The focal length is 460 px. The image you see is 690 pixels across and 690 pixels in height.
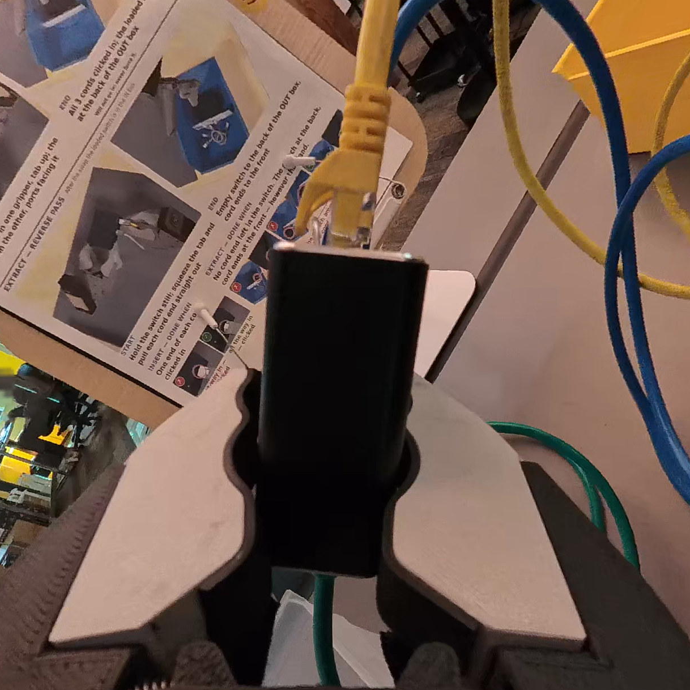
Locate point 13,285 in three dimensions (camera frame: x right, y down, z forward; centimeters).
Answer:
(-24.2, -3.9, 33.2)

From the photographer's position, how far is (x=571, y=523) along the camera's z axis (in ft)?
0.252

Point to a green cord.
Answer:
(596, 486)

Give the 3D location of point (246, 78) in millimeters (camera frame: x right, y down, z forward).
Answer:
(-77, -199, 382)

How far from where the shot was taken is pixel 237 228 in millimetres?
376

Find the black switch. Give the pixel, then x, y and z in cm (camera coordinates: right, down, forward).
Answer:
(337, 392), at (-0.2, 1.0, 8.2)

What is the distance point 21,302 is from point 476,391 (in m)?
0.366

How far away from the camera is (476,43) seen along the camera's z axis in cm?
192.8

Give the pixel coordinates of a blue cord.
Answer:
(639,334)

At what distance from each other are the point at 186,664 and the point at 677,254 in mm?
399

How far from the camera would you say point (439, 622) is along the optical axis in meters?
0.062

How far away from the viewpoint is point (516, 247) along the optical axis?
46.6 centimetres

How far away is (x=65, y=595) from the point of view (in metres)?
0.061

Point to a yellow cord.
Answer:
[373, 39]

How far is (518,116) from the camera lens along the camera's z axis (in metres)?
0.585

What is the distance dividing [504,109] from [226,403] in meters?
0.238

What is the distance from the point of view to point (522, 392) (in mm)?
369
